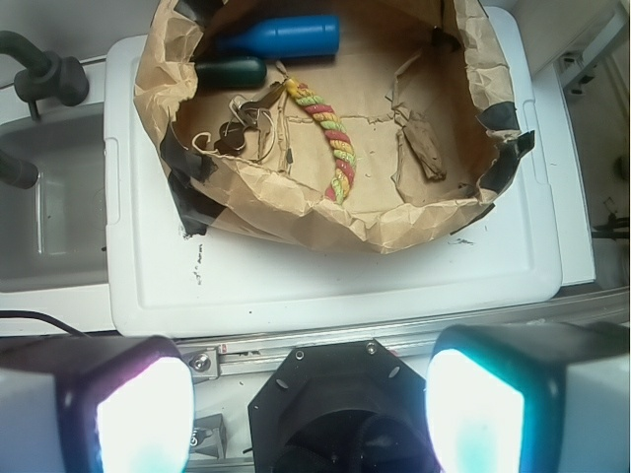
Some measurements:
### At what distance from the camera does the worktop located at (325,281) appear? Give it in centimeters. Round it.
Its depth is about 29 centimeters.

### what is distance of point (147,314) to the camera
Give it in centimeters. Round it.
Estimated at 29 centimeters.

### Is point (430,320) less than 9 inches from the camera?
No

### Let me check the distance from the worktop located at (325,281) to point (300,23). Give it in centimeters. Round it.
I get 23 centimeters.

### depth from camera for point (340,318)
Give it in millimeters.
About 286 millimeters from the camera.

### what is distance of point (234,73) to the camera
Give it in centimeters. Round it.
Close to 29 centimeters.

